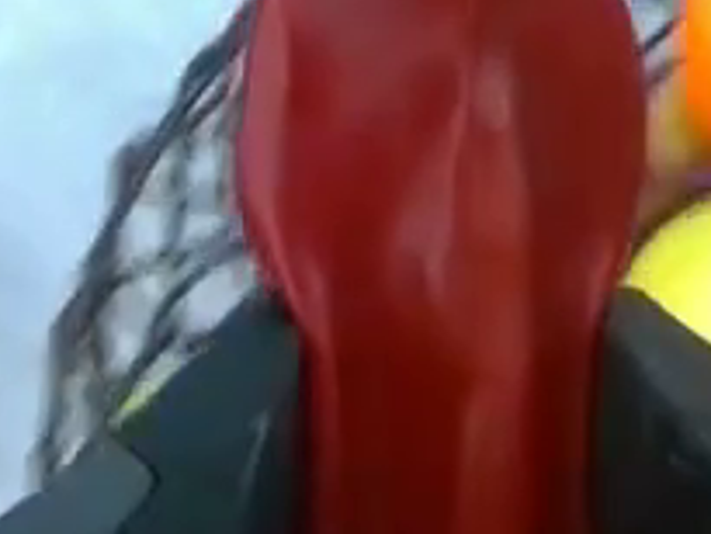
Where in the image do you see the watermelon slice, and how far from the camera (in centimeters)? There isn't a watermelon slice in this view.
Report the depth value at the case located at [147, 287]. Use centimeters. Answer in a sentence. The camera can't see the case from here.
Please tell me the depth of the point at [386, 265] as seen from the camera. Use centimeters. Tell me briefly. Maybe 9.6 cm.
